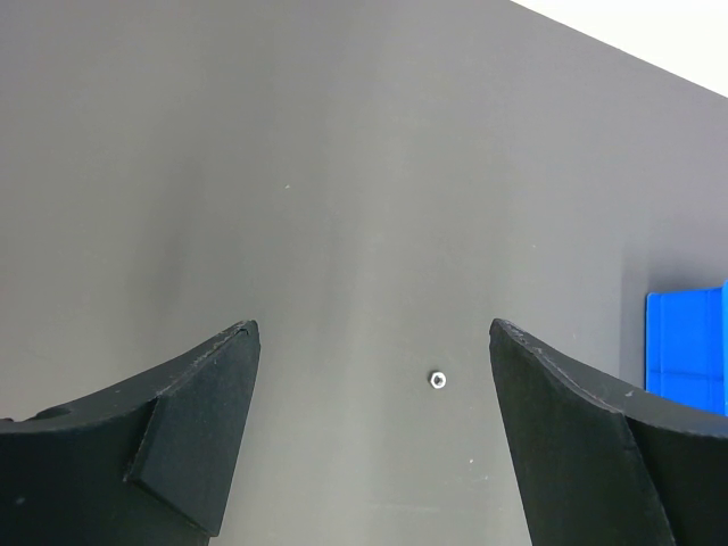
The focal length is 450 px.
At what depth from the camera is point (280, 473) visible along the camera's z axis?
336 mm

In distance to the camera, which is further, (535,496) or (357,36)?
(357,36)

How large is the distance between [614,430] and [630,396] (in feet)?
0.05

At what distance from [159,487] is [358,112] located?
37.0 centimetres

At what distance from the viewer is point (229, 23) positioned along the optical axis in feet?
1.23

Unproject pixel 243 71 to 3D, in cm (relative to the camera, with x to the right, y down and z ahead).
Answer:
(-10.6, -17.1, 37.2)

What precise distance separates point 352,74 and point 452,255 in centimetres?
18.9

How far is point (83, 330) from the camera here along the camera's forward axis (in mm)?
308

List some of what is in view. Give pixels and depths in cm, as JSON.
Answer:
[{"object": "blue tray", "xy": [686, 341], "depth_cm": 43.1}]

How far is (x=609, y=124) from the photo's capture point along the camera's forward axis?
500 millimetres

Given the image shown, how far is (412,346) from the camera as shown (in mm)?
385

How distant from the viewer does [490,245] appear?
42.6cm

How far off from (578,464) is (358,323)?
293 mm

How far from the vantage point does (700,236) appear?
0.52 m

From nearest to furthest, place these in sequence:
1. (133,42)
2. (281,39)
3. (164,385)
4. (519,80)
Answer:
(164,385) < (133,42) < (281,39) < (519,80)

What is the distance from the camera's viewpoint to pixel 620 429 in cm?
6.9

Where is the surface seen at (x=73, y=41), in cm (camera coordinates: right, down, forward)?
(-22.5, -17.6, 33.3)

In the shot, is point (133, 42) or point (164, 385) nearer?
point (164, 385)
